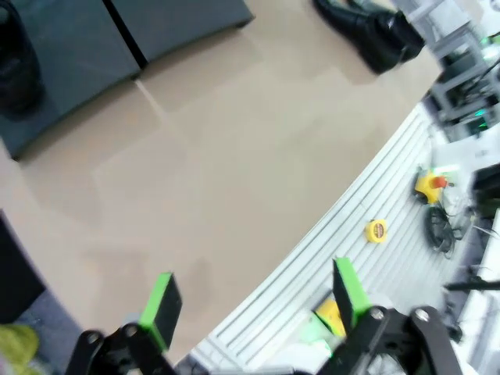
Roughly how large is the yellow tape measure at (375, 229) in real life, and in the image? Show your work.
True size ≈ 6.0 cm
Edge pixels: (375, 219), (375, 243)
Size in the image = 243 − 219 = 24 px
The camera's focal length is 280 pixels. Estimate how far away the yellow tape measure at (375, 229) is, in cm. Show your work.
Distance from the camera = focal length × true size / size in the image = 280 × 6.0 / 24 = 70.0 cm
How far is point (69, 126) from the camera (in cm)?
35.0
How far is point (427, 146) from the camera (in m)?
0.856
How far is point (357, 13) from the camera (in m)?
0.531
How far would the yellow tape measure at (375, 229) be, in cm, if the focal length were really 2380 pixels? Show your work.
Distance from the camera = focal length × true size / size in the image = 2380 × 6.0 / 24 = 595.0 cm
